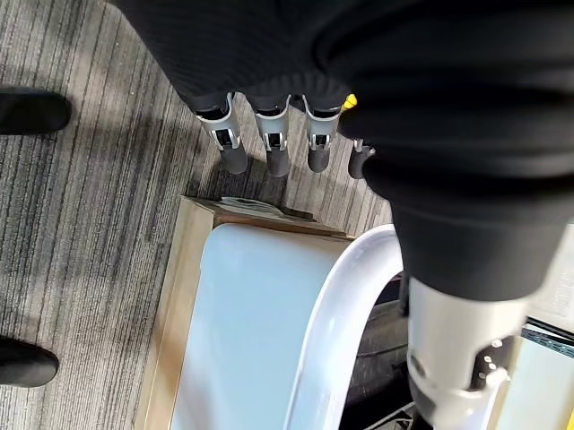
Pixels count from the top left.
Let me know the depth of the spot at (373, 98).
~58 mm
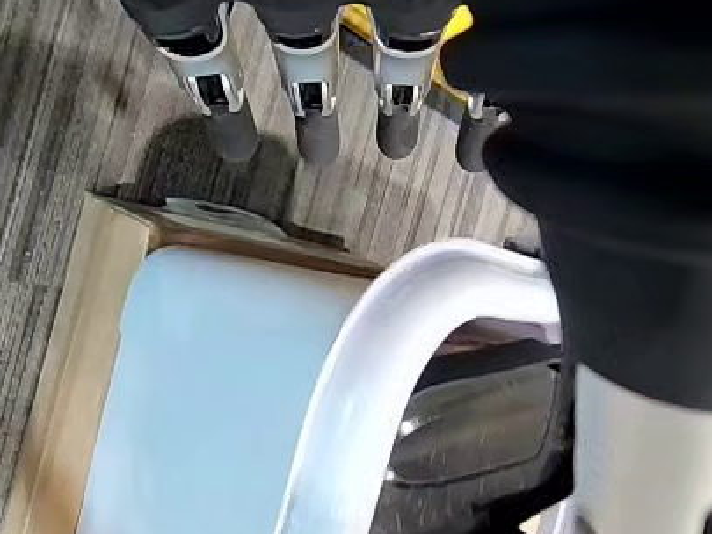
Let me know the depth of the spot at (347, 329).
~176 mm
